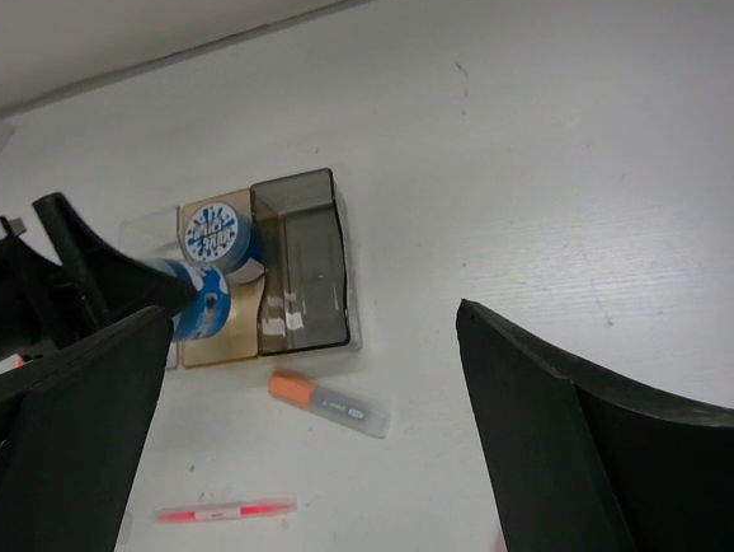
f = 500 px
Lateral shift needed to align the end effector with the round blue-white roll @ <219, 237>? Left by 9.6 cm.
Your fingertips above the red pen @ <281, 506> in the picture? Yes.
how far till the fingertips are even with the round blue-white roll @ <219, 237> 22.5 cm.
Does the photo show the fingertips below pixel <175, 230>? Yes.
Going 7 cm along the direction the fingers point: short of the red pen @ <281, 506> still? No.
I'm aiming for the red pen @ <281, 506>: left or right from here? Left.
